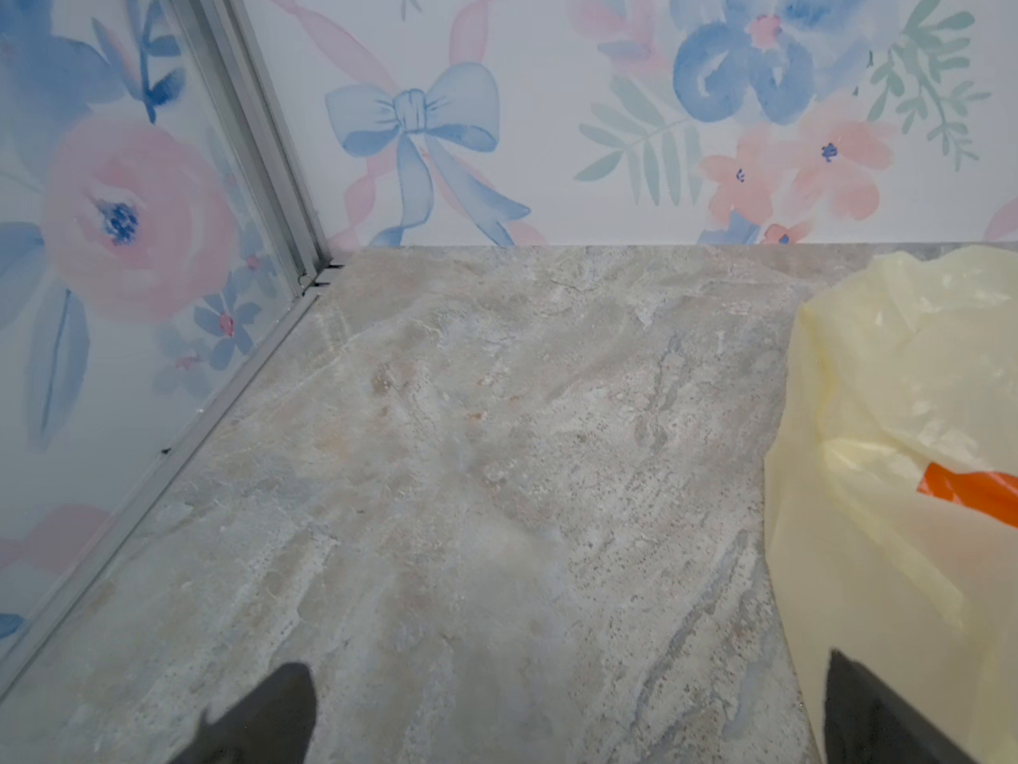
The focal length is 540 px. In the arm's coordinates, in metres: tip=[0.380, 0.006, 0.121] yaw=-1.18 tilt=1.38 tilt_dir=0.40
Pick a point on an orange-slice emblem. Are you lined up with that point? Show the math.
Orange-slice emblem: pixel (993, 494)
Where the gripper would land if lowered straight down: below the picture
Gap right in the picture ≈ 0.134 m
Gap up in the picture ≈ 0.071 m
Picture right, in the arm's axes = (cos(yaw), sin(yaw)) = (cos(-1.18), sin(-1.18)) = (0.381, -0.925)
Picture up, in the arm's axes = (-sin(yaw), cos(yaw)) = (0.925, 0.381)
Move = gap right × picture right + gap up × picture up = 0.134 × (0.381, -0.925) + 0.071 × (0.925, 0.381) = (0.117, -0.097) m
Goal = tip + move = (0.380, 0.006) + (0.117, -0.097) = (0.497, -0.091) m
Length of the move = √(0.117² + (-0.097)²) = 0.152 m
Lined up (within 0.02 m)? 0.152 ≥ 0.02, so no
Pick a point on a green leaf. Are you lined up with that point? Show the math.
Green leaf: pixel (597, 170)
Where the gripper would land if lowered straight down: below the picture
Gap right in the picture ≈ 0.018 m
Gap up in the picture ≈ 0.404 m
Picture right, in the arm's axes = (cos(yaw), sin(yaw)) = (cos(-1.18), sin(-1.18)) = (0.381, -0.925)
Picture up, in the arm's axes = (-sin(yaw), cos(yaw)) = (0.925, 0.381)
Move = gap right × picture right + gap up × picture up = 0.018 × (0.381, -0.925) + 0.404 × (0.925, 0.381) = (0.381, 0.137) m
Goal = tip + move = (0.380, 0.006) + (0.381, 0.137) = (0.761, 0.143) m
Length of the move = √(0.381² + 0.137²) = 0.405 m
Lined up (within 0.02 m)? 0.405 ≥ 0.02, so no
